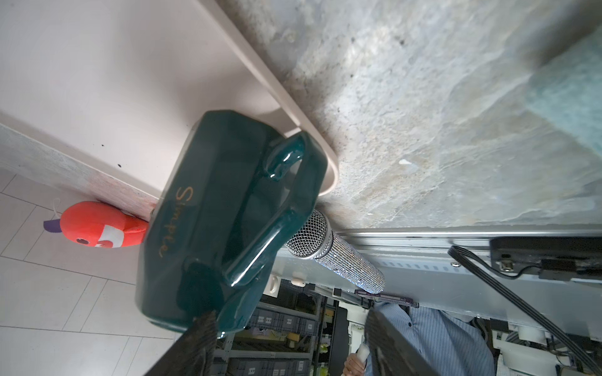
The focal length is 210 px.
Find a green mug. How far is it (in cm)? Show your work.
Pixel: (237, 201)
Edge pixels: (161, 196), (278, 250)
Size in the image = √((278 − 161)² + (250 − 196)²) = 129 px
True size ≈ 6.6 cm
Depth = focal length × true size ÷ size in the image = 210 × 6.6 ÷ 129 = 10.7 cm
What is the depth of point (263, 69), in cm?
8.9
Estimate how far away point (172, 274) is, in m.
0.096
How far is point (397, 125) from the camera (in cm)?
11.0
